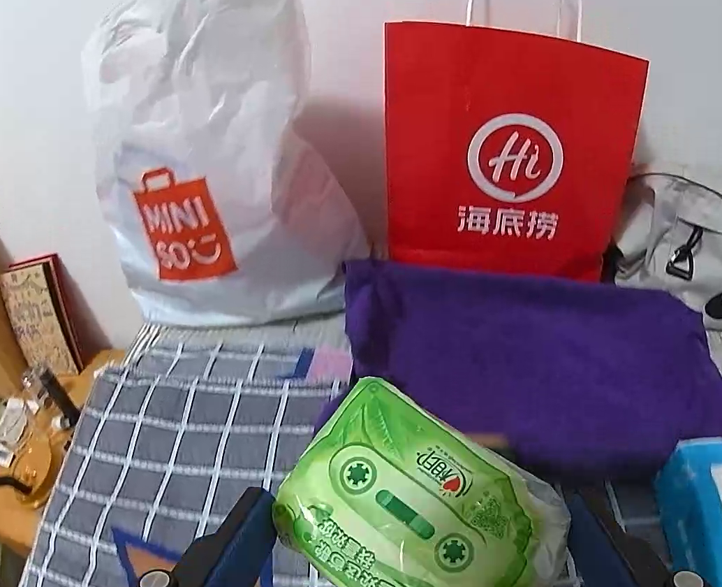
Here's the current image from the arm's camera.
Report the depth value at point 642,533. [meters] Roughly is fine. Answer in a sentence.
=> I'd say 0.22 m.
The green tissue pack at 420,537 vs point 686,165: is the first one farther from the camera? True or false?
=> False
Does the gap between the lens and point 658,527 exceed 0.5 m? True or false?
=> False
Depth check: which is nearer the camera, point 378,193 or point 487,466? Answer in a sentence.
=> Point 487,466 is closest.
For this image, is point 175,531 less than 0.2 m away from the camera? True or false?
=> False
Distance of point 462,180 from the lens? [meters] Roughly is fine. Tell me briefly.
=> 0.37 m, roughly.
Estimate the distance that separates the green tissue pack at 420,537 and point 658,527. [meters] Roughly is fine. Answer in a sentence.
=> That's roughly 0.26 m.
